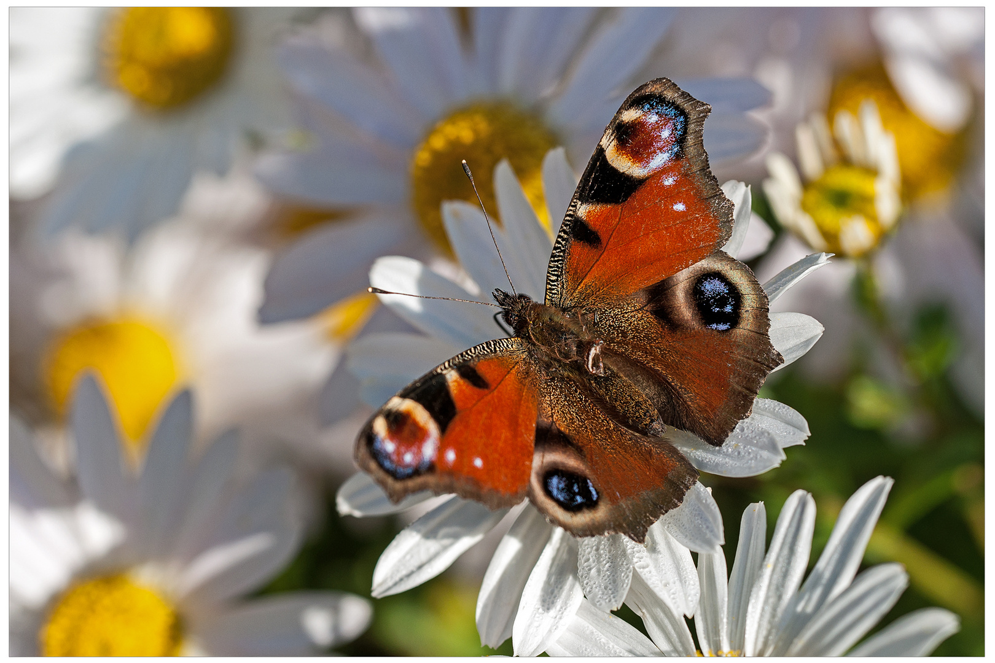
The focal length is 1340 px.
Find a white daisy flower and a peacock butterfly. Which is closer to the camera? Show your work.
White daisy flower: pixel (452, 120), depth ≈ 17.6 cm
Peacock butterfly: pixel (598, 349), depth ≈ 14.1 cm
Depths: 14.1 < 17.6
Closer: peacock butterfly
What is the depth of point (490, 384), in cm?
13.4
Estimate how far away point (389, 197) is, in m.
0.185
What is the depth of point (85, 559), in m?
0.183
